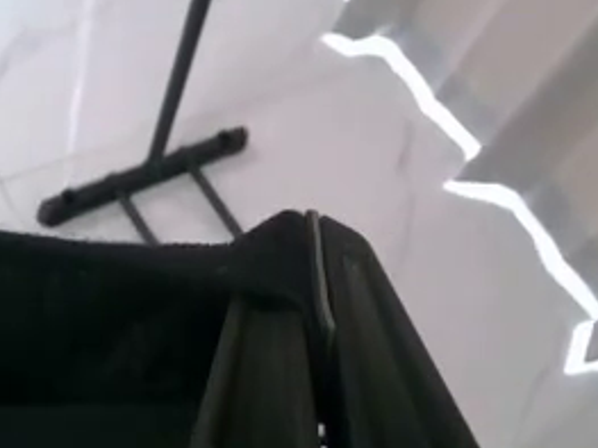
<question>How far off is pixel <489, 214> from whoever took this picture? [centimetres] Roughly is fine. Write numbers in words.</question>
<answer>one hundred forty-seven centimetres</answer>
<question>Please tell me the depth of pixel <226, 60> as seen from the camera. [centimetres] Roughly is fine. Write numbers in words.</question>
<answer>one hundred forty-five centimetres</answer>
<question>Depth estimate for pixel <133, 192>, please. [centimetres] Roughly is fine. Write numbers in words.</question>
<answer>one hundred twenty-three centimetres</answer>
